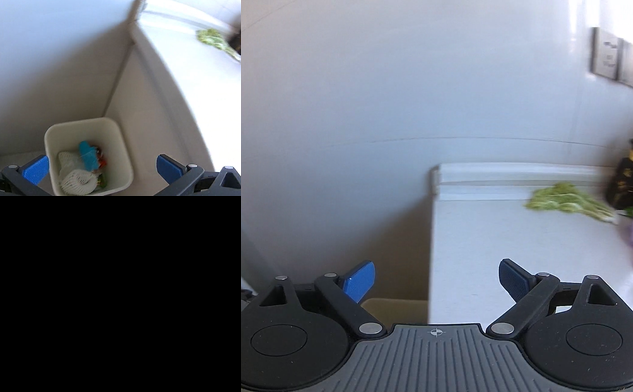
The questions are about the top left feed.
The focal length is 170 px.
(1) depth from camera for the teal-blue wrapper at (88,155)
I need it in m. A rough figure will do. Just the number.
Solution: 0.51
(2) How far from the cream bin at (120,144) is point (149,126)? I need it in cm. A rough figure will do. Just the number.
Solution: 14
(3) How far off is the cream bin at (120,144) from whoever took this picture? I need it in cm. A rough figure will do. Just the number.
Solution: 44
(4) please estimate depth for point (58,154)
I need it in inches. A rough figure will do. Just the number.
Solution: 21
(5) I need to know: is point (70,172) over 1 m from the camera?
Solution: No
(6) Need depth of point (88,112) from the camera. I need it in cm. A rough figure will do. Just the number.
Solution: 54
